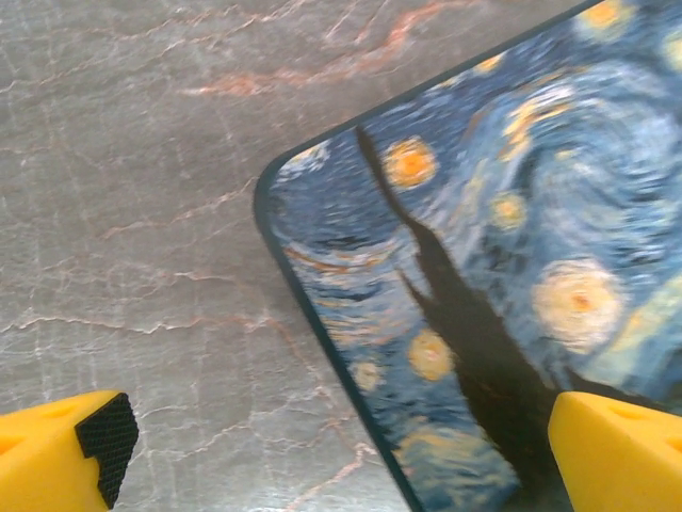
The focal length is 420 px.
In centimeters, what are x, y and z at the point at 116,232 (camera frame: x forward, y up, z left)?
(17.2, 1.0, 9.0)

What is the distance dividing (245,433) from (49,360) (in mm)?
83

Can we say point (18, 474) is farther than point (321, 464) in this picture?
No

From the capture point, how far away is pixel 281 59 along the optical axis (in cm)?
18.4

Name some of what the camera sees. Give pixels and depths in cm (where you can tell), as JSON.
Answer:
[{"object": "bare table", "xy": [140, 213], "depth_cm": 17.3}, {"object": "painted lid", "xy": [480, 267]}]

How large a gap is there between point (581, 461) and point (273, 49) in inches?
7.22

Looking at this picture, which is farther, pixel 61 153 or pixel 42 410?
pixel 61 153

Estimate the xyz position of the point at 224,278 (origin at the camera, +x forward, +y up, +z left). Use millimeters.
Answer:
(173, -9, 46)

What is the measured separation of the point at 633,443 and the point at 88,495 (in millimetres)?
98

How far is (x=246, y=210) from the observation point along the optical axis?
176 mm

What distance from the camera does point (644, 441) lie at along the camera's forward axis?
68 mm

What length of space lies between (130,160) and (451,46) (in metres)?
0.150

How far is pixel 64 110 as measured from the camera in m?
0.175

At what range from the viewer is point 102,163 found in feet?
0.572

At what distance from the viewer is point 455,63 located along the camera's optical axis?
189 millimetres

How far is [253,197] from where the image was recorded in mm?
177

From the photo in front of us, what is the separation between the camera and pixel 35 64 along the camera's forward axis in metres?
0.177
